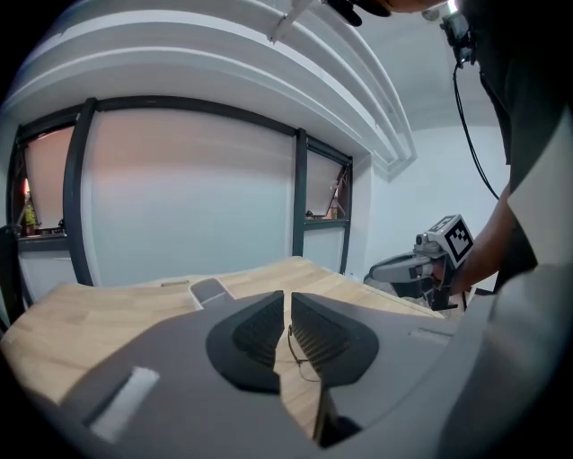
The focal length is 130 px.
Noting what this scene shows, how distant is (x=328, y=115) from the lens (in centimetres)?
91.2

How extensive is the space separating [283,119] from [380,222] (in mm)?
1899

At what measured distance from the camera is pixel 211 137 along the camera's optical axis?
0.76 m

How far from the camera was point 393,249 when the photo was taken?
6.609ft

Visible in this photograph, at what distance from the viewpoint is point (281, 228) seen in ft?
4.03

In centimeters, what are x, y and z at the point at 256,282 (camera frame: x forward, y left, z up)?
(54.4, 12.7, -22.4)

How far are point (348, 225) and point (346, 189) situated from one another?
19.62 inches

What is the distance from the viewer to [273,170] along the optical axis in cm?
108.6

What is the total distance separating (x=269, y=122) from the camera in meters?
0.95

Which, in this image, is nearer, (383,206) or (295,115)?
(295,115)

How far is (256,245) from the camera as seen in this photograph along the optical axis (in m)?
1.11

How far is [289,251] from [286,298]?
2.852ft

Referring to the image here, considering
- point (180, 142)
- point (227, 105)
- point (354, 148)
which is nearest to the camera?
point (180, 142)

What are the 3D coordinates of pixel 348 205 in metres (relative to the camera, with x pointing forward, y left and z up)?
(1.731, -0.850, 0.329)

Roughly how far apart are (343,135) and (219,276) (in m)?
1.55

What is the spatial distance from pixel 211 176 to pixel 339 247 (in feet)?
5.54

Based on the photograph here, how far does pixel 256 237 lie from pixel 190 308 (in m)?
0.78

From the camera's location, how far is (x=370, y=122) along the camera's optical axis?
44.12 inches

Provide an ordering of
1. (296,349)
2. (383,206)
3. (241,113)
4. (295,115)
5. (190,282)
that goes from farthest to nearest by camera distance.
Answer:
(383,206), (295,115), (241,113), (190,282), (296,349)

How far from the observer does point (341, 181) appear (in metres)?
1.77

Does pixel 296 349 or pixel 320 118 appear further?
pixel 320 118

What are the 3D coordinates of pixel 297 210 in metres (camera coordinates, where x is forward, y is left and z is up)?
(1.206, -0.101, 0.170)
